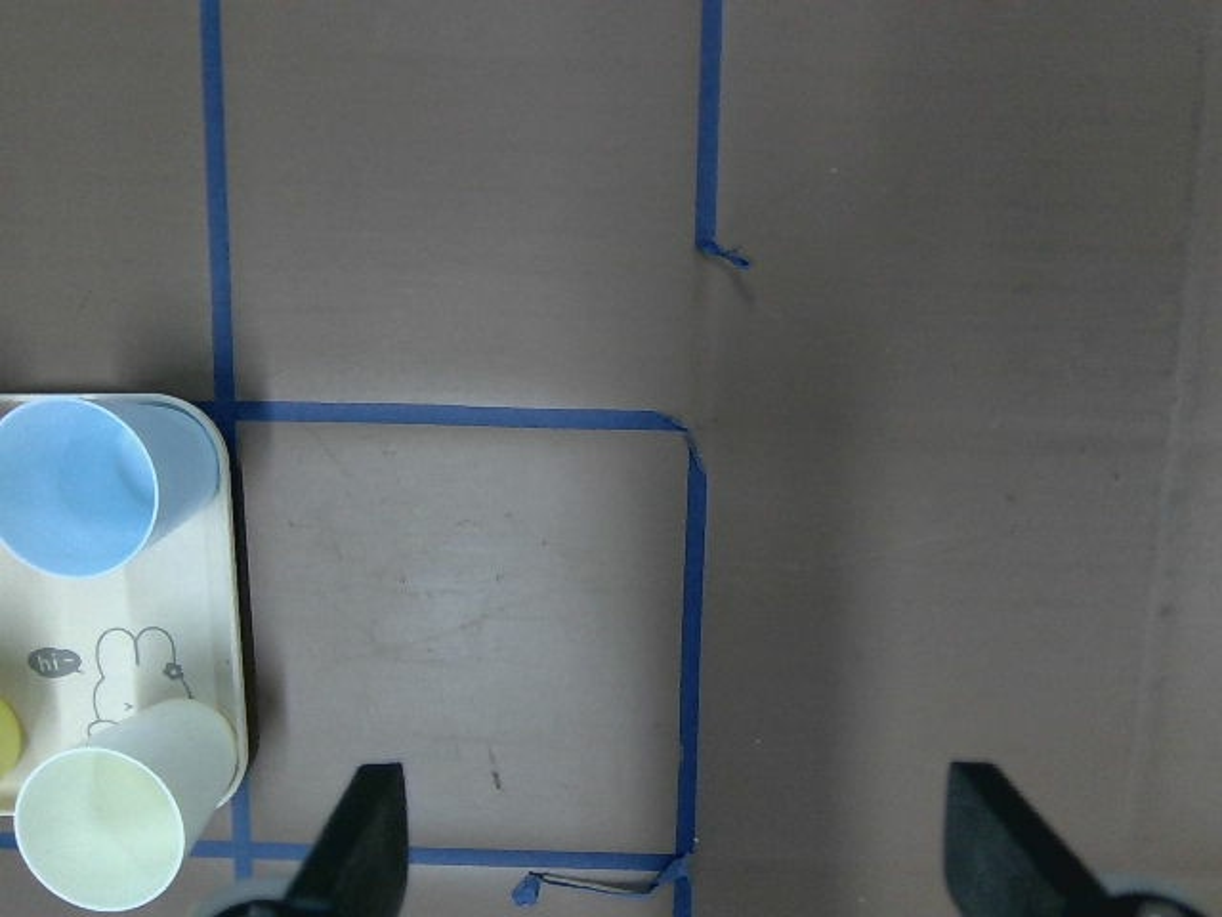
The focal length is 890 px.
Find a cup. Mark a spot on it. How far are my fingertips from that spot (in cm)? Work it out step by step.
Where the fingertips would meet: pixel (684, 780), depth ~ 16.0 cm
Cup: pixel (104, 476), depth ~ 44.1 cm
Forward = object depth - fingertip depth = 44.1 - 16.0 = 28.1 cm
Right of the fingertips ~ -26.7 cm
Down from the fingertips ~ -5.0 cm
Straight-line distance = sqrt(forward**2 + right**2 + down**2) = sqrt(28.1**2 + (-26.7)**2 + (-5.0)**2) = 39.1 cm
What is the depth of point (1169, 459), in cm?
44.7
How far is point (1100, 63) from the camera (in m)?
0.421
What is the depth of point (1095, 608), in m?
0.458
